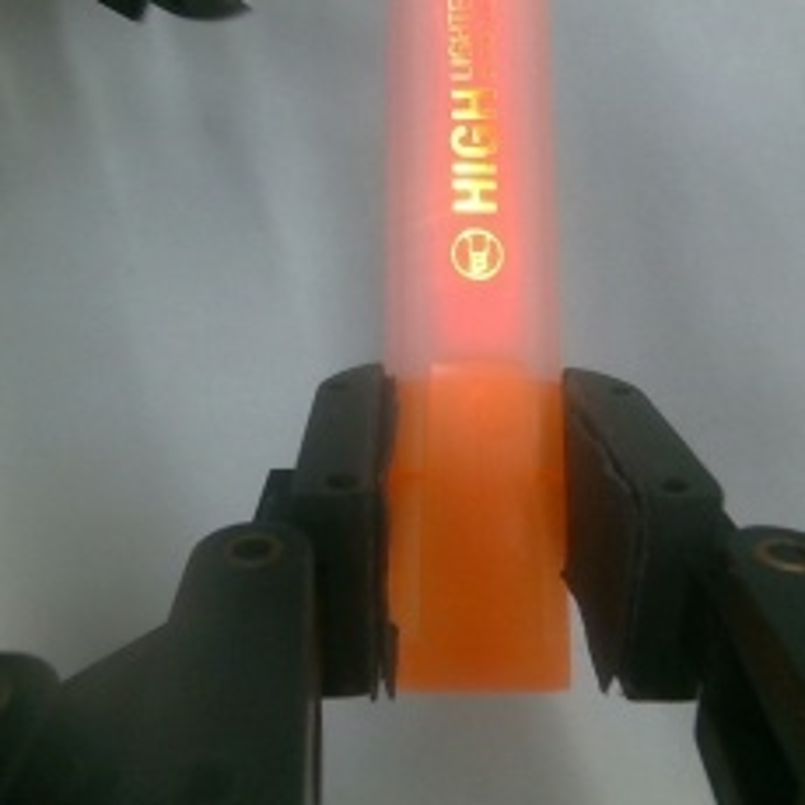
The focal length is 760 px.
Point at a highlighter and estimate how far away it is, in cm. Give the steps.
Position in the image: (474, 484)
Opposite edges: (388, 331), (556, 326)
Size in the image = √((556 − 388)² + (331 − 326)²) = 168 px
Physical size ≈ 1.9 cm
Depth = focal length × physical size / size in the image = 760 × 1.9 / 168 = 8.6 cm
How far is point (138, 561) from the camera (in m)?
0.17
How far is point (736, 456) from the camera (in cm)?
16.7
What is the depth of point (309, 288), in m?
0.19
